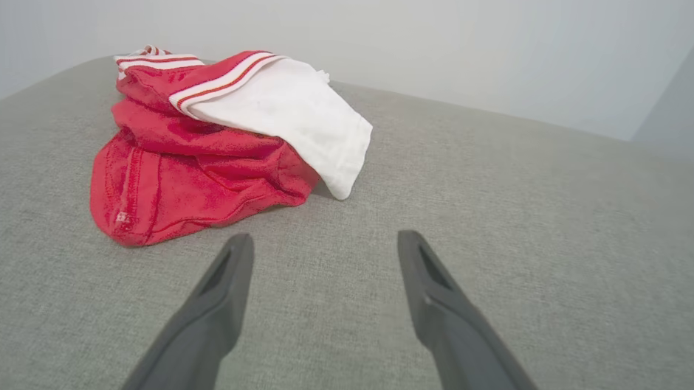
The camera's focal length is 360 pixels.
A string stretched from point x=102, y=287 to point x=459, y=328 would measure 19.6cm.
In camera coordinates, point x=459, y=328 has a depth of 7.1cm.
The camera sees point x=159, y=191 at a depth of 22.8cm.
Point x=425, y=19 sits 58.9cm from the camera.
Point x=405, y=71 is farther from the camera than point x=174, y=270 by 43.7cm.
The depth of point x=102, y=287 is 19.0cm.
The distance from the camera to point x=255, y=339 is 18.4cm.
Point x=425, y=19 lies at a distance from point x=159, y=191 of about 52.5cm.
